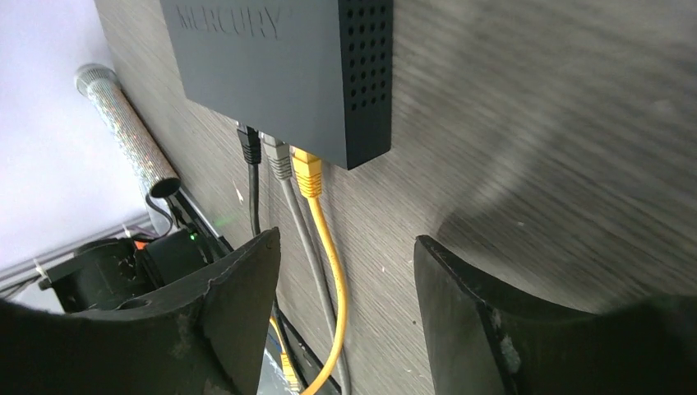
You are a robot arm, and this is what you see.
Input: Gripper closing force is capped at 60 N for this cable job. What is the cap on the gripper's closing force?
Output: 60 N
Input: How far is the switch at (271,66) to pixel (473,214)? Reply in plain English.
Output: They're about 10.0 centimeters apart.
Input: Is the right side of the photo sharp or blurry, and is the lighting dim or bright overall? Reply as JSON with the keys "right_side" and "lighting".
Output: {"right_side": "blurry", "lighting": "dim"}
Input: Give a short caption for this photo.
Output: Gripper near a network box with plugged-in cables
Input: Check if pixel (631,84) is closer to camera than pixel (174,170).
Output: yes
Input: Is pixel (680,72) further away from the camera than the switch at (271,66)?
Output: no
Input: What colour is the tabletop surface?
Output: The tabletop is a greyish brown.
